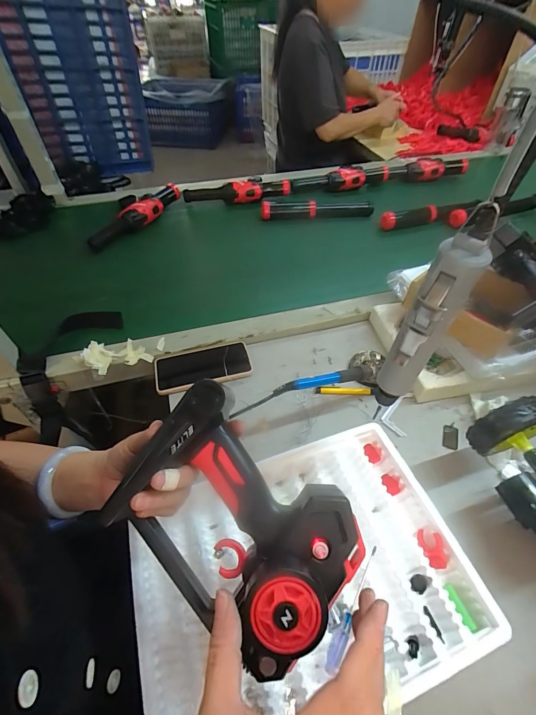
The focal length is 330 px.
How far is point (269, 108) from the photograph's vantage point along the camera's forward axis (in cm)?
224.3

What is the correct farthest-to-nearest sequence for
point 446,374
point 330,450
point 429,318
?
point 446,374 → point 330,450 → point 429,318

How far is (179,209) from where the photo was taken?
93.8 cm

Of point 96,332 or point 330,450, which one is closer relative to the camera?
point 330,450

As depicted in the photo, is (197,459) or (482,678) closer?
(197,459)

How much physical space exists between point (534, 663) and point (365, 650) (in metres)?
0.32

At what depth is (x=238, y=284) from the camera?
728 millimetres

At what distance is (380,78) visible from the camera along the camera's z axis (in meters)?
1.87

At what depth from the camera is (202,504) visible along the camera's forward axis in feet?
1.37

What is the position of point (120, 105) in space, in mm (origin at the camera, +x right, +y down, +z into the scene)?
(-457, -779, 1026)

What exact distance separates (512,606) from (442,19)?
1.76m

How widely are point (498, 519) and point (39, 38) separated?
1.43m

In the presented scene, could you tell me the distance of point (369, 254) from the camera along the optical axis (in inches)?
31.10

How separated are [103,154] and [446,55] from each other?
1.30 m

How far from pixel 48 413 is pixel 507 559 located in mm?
698

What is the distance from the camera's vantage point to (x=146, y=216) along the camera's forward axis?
0.86 metres

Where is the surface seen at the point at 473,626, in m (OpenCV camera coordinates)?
(0.213, 0.278, 0.344)

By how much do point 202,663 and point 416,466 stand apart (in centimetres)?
34.6

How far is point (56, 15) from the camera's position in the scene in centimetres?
85.2

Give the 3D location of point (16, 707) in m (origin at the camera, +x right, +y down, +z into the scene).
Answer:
(-0.147, 0.204, 0.194)

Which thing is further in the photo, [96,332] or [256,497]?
[96,332]

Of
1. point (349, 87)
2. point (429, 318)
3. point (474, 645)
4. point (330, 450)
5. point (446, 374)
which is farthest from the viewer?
point (349, 87)

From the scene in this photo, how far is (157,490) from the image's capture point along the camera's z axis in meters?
0.26
